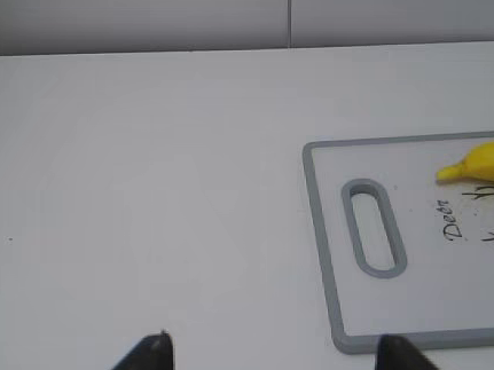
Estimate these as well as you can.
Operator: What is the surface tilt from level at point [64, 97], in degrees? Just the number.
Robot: 0
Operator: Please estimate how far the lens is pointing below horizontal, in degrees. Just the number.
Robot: 42
